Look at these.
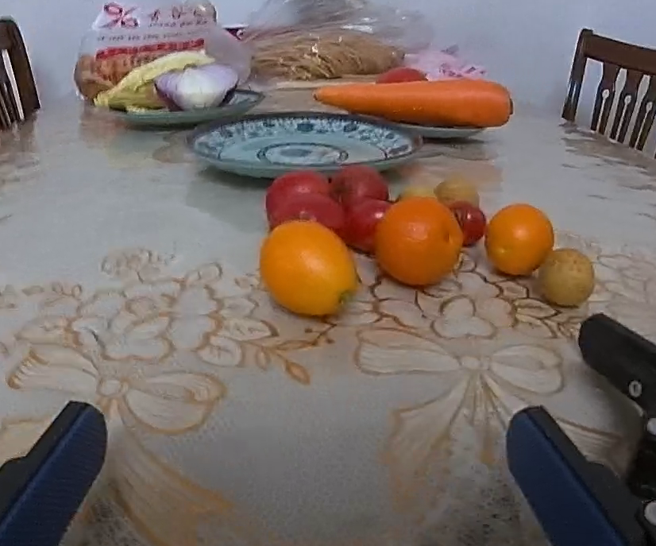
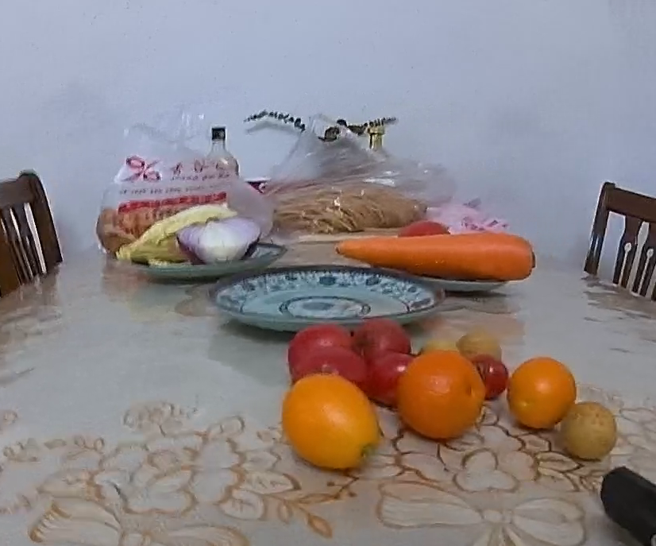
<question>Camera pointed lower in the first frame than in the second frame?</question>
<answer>yes</answer>
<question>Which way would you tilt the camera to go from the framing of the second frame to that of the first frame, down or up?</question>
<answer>down</answer>
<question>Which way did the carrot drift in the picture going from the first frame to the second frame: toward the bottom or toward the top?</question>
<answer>toward the bottom</answer>
